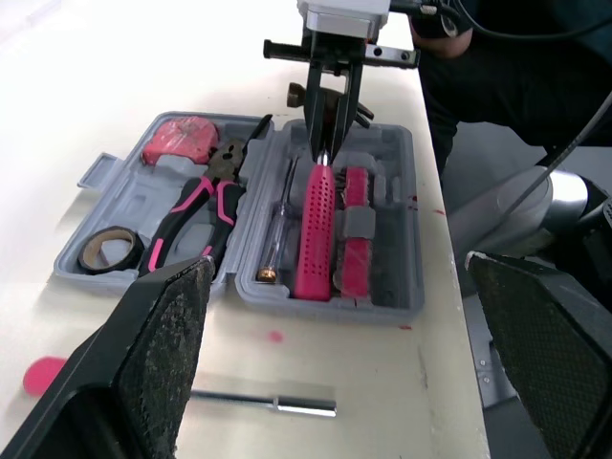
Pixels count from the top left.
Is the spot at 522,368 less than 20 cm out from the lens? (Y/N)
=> Y
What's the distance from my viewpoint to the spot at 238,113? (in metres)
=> Roughly 0.386 m.
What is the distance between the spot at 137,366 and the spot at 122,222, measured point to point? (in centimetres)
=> Looks like 25.3 cm.
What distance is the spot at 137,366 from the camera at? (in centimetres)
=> About 5.9 cm.
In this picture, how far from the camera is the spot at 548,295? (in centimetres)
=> Close to 7.0 cm.
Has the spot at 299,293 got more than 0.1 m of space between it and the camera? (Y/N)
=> Y
